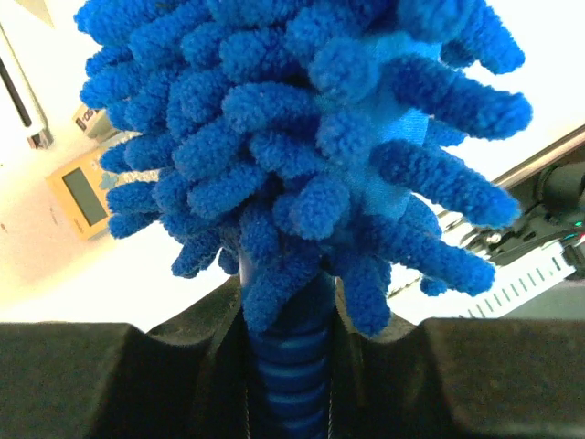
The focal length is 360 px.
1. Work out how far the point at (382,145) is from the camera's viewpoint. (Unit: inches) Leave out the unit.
2.5
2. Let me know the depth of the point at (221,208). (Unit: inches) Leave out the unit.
2.6
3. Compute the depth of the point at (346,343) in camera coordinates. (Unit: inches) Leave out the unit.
2.8
